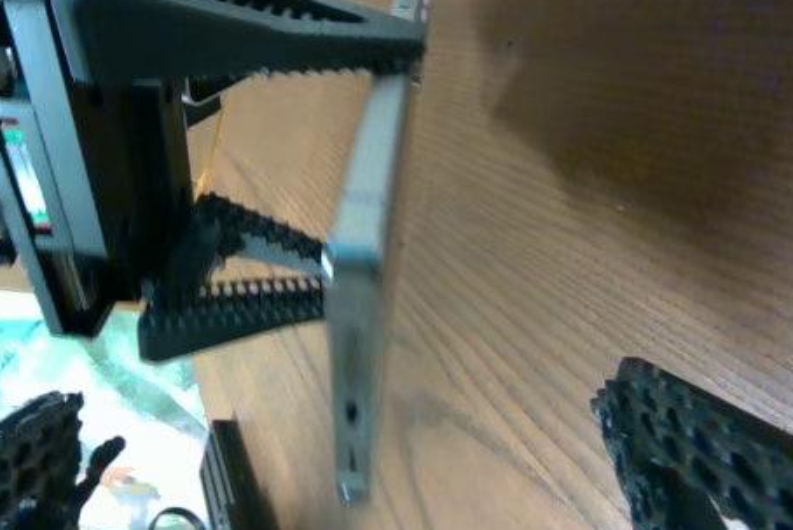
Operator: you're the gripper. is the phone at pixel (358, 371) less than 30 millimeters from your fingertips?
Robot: yes
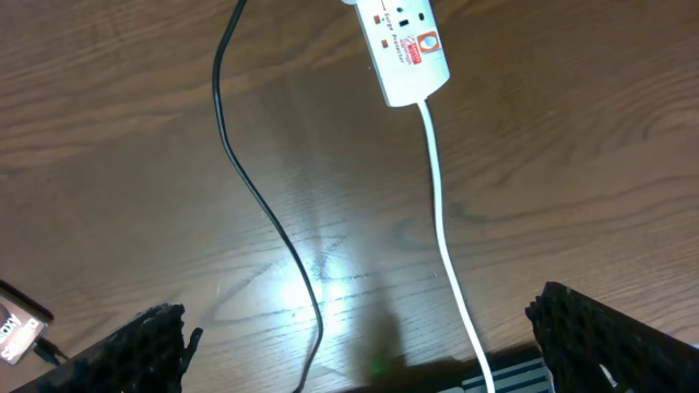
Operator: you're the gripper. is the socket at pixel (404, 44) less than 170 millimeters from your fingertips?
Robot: no
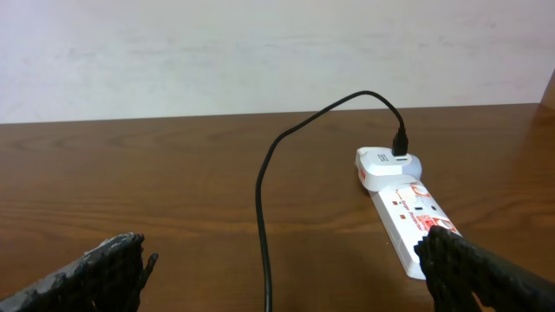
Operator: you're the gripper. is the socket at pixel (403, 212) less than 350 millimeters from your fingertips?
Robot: yes
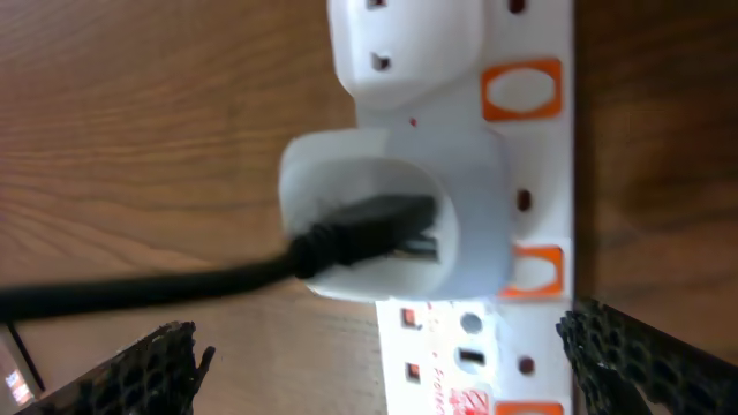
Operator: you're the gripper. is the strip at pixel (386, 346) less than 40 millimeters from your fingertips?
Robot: no
